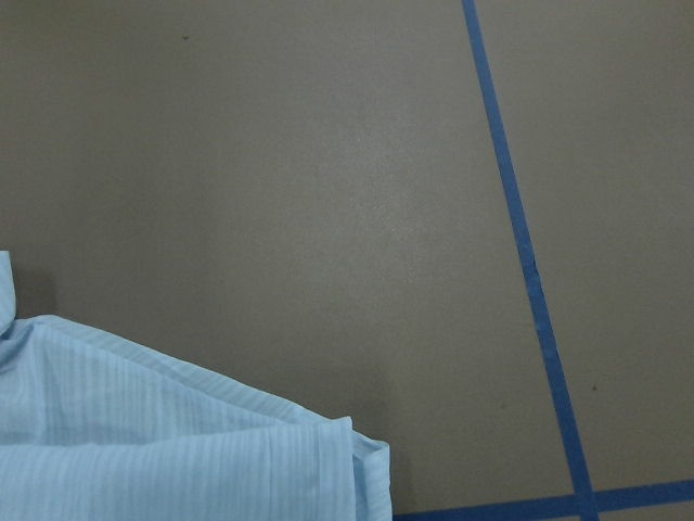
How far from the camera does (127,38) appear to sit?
0.35 m

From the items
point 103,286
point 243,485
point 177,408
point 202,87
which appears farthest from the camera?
point 202,87

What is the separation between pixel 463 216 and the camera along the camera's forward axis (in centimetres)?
32.1

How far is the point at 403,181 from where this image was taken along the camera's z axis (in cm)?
32.7

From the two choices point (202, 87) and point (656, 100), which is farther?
point (656, 100)

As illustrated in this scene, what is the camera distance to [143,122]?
0.33 m

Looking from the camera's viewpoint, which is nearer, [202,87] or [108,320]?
[108,320]

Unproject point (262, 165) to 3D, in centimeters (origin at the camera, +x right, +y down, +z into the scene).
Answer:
(-5.5, -6.0, 32.3)

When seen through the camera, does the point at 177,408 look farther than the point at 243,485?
Yes

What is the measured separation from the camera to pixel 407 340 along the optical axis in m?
0.29

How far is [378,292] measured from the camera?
29.6 centimetres

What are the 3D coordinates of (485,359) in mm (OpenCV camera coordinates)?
(78, 58, 286)

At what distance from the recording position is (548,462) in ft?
0.88

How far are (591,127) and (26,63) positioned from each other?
0.39 meters

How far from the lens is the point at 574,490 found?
0.26m

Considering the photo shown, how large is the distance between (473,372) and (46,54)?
0.35 metres

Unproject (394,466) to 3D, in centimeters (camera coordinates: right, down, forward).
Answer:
(2.4, 10.8, 26.0)

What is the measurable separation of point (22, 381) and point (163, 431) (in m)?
0.08

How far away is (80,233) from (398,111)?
0.22 metres

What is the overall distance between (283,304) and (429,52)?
0.725ft

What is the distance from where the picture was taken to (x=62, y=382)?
26.0 centimetres

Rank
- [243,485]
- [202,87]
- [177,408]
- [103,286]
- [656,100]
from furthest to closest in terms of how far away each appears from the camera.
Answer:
[656,100] → [202,87] → [103,286] → [177,408] → [243,485]

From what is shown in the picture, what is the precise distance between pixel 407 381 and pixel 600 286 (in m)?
0.14
